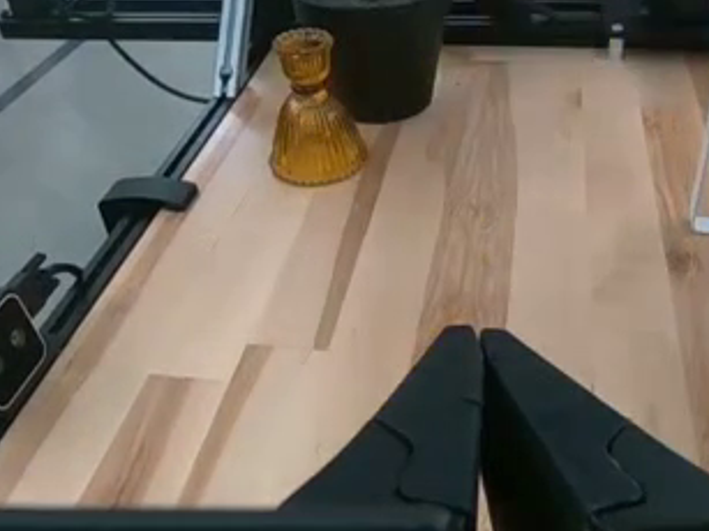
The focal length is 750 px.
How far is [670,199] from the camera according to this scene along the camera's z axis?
0.455 m

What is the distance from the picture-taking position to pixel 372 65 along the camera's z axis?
20.67 inches

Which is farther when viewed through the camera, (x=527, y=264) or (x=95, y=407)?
(x=527, y=264)

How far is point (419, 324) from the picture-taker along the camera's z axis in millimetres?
395

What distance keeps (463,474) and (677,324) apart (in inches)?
13.76

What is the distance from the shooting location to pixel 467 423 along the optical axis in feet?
0.240

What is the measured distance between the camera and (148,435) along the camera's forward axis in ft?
1.172

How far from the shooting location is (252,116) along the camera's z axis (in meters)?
0.589

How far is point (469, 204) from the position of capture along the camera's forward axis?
1.550ft

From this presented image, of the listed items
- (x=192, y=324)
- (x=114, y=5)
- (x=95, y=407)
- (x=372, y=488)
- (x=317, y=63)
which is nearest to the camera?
(x=372, y=488)

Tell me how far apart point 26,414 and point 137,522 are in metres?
0.373

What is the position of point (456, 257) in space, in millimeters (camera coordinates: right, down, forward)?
(60, -5, 434)

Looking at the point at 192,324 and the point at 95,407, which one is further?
the point at 192,324

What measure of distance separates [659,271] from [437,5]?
236mm

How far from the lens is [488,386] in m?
0.086

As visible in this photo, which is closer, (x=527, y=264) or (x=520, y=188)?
(x=527, y=264)

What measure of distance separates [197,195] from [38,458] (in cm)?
20.9

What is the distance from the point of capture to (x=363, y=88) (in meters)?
0.541

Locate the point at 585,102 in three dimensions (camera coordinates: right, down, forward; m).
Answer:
(0.178, -0.125, 0.557)

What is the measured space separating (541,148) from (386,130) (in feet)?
0.380

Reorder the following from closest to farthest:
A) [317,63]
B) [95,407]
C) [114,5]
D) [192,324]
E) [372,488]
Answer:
[372,488] → [95,407] → [192,324] → [317,63] → [114,5]

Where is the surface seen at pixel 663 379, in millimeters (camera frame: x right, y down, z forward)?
(148, 54, 349)

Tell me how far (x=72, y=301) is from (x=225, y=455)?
0.495 ft
